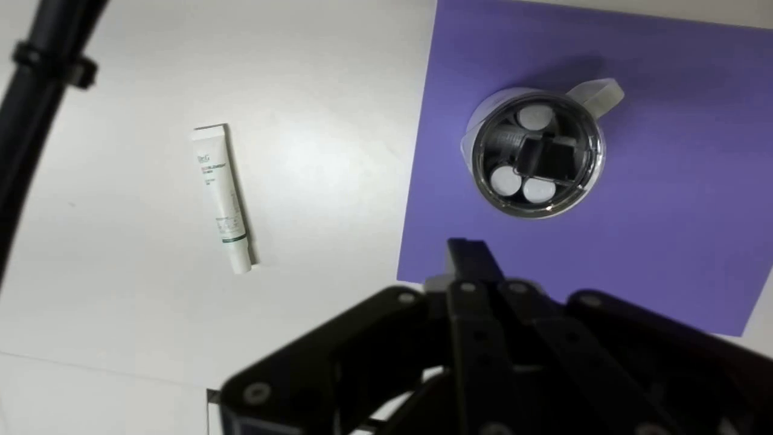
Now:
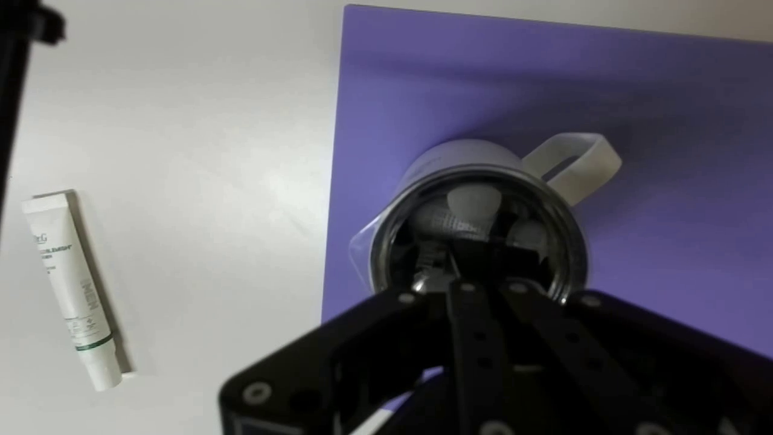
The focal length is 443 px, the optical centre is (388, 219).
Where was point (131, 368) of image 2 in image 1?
[257, 261]
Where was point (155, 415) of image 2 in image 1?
[271, 298]
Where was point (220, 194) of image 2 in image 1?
[336, 127]
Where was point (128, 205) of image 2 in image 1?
[267, 135]
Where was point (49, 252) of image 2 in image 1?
[210, 168]
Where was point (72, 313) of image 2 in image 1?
[223, 214]
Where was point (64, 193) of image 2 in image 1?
[222, 125]
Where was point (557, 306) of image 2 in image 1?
on the gripper
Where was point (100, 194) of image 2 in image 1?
[247, 127]
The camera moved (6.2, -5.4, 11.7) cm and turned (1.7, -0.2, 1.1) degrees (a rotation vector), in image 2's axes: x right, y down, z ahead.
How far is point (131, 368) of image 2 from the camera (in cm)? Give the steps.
Match in image 1: (257, 261)
Lens distortion: small
With the camera's turn undone = (257, 261) rotated by (-1.7, 0.2, -1.1) degrees = (259, 277)
Shift in x = 259 - 131 = 128 px
Pixels from centre = 259 - 388 = -129 px
Depth = (focal length * move right - pixels from centre * move ahead) / shift = (443 * 6.2 - (-129) * 11.7) / 128 = (2746.6 - (-1509.3)) / 128 = 4255.9 / 128 = 33.2 cm
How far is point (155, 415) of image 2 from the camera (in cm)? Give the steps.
Match in image 1: (271, 298)
Lens distortion: small
With the camera's turn undone = (271, 298) rotated by (-1.7, 0.2, -1.1) degrees = (274, 314)
Shift in x = 274 - 155 = 119 px
Pixels from centre = 274 - 388 = -114 px
Depth = (focal length * move right - pixels from centre * move ahead) / shift = (443 * 6.2 - (-114) * 11.7) / 119 = (2746.6 - (-1333.8)) / 119 = 4080.4 / 119 = 34.3 cm
